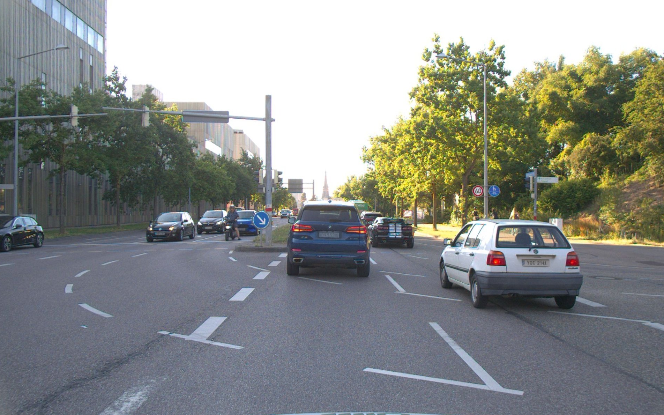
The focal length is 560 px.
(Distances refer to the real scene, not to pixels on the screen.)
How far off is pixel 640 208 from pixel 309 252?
28494mm

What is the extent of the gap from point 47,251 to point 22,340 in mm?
18839

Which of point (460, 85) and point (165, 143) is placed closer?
point (460, 85)

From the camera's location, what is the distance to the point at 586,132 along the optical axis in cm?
4739

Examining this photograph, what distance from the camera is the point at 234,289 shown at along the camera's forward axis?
35.8 feet

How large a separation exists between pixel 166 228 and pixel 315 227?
59.5 feet

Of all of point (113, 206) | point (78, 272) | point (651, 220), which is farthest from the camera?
point (113, 206)

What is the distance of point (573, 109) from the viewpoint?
48.1m

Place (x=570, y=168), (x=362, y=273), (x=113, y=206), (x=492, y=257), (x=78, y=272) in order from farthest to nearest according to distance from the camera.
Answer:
(x=113, y=206)
(x=570, y=168)
(x=78, y=272)
(x=362, y=273)
(x=492, y=257)

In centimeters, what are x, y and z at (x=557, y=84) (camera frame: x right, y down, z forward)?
(1956, -1018, 4864)

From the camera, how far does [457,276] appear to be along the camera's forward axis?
10.8m

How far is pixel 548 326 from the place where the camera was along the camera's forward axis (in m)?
7.70

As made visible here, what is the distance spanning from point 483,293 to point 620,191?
109ft

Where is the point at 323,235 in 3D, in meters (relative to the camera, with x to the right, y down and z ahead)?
(-0.18, 0.58, 12.26)

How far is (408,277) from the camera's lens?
13.6 metres

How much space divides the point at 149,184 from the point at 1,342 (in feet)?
157

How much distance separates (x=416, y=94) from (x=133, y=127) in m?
23.0

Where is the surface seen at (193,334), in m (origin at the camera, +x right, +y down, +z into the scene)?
(-1.74, 1.52, 7.10)

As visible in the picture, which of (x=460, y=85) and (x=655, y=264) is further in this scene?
(x=460, y=85)

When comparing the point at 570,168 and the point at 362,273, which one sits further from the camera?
the point at 570,168

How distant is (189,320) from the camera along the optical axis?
26.1 feet

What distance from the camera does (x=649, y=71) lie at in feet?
110

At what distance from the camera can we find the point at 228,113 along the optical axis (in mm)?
24515
